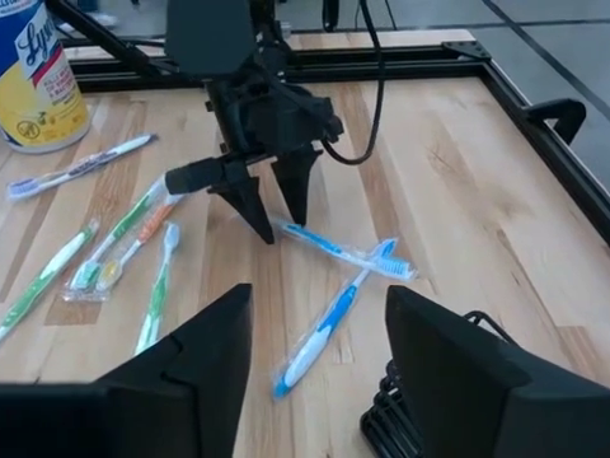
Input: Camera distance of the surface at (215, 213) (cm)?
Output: Around 44 cm.
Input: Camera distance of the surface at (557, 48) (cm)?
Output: Around 274 cm.
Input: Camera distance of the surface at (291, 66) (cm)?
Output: Around 63 cm.
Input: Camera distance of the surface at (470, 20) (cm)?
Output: Around 301 cm.
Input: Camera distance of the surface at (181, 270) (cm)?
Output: Around 39 cm.
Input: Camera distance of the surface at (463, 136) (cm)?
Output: Around 55 cm.
